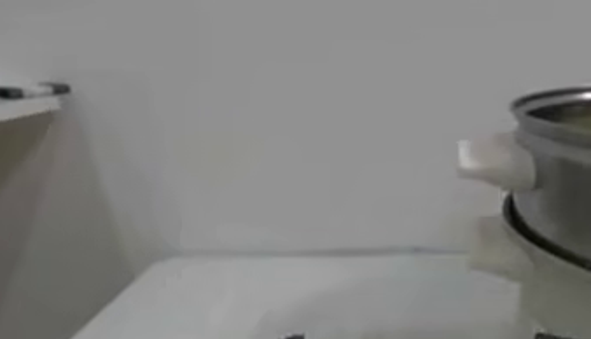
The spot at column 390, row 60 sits 658 millimetres from the camera.
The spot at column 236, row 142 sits 718 millimetres from the camera.
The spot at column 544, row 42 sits 616 millimetres from the camera.
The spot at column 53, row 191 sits 781 millimetres from the camera.
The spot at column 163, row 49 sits 711 millimetres from the camera.
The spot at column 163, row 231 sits 764 millimetres from the camera.
